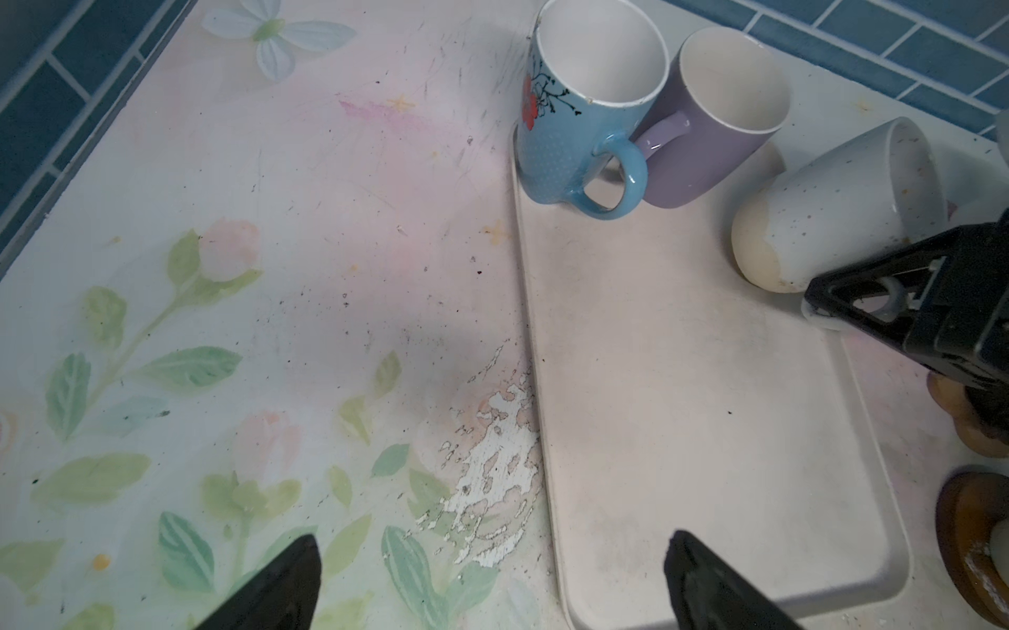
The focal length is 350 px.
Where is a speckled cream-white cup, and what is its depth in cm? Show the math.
Position in the image: (835, 207)
Edges: (814, 160), (857, 261)
Size in the image = √((857 − 814)² + (261 − 160)²) = 110 px
Real size ≈ 7.3 cm
Depth = focal length × real size ÷ size in the image = 350 × 7.3 ÷ 110 = 23.2 cm
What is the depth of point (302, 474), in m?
0.221
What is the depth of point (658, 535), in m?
0.243
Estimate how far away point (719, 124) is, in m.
0.232
